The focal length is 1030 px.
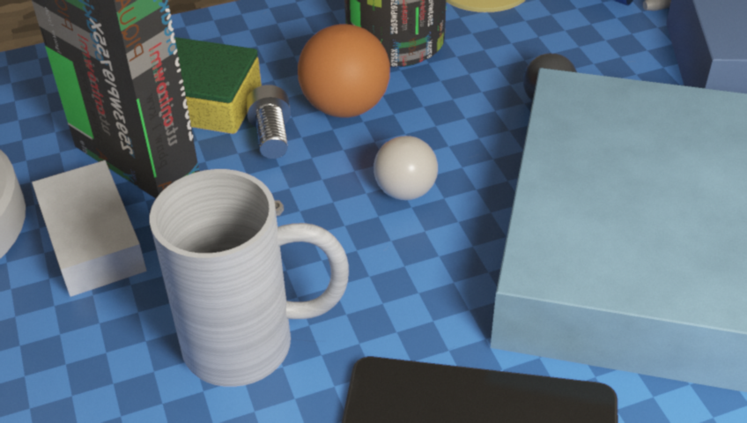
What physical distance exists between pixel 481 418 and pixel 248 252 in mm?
159

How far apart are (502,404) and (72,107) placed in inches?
13.99

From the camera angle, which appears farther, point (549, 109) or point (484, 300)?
point (549, 109)

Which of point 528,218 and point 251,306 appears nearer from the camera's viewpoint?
point 251,306

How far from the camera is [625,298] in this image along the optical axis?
566 millimetres

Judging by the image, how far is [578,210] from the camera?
0.61 meters

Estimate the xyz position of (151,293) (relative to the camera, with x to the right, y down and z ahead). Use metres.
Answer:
(-0.139, 0.051, 0.642)

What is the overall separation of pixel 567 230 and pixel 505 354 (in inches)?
3.21

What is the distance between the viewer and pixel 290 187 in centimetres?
70.7

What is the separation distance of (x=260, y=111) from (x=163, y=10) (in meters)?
0.13

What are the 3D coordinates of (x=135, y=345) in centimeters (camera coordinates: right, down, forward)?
(-14.2, 8.0, 61.4)

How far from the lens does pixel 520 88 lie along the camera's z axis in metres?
0.78

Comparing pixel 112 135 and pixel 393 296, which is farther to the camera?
pixel 112 135

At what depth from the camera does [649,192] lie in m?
0.62

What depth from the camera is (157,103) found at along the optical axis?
65.1cm

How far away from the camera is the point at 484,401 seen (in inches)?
22.51

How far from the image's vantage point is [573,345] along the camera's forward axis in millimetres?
587

